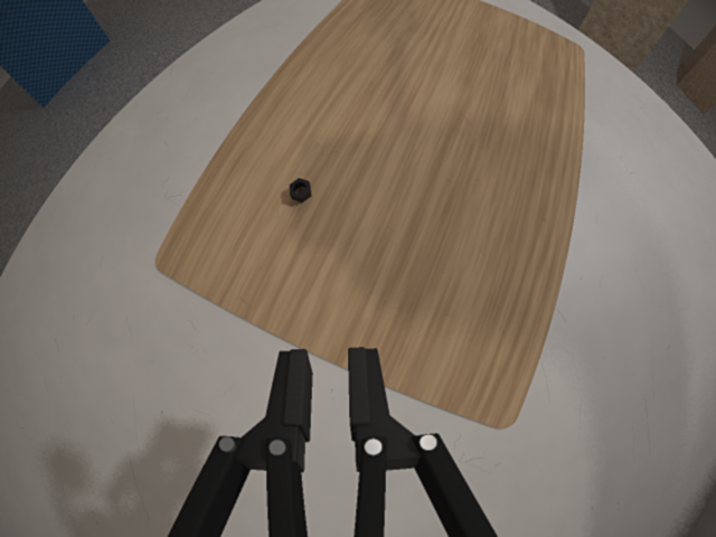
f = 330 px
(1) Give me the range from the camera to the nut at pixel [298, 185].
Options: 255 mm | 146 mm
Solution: 255 mm
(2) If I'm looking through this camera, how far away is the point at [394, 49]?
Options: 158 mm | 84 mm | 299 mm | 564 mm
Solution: 299 mm
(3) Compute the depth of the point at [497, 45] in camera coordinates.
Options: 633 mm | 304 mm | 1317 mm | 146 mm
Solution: 304 mm
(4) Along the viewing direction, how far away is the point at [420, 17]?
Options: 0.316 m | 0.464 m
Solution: 0.316 m
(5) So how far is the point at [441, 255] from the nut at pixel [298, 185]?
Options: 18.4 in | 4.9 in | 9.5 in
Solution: 4.9 in
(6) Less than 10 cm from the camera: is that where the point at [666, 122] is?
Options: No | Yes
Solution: No
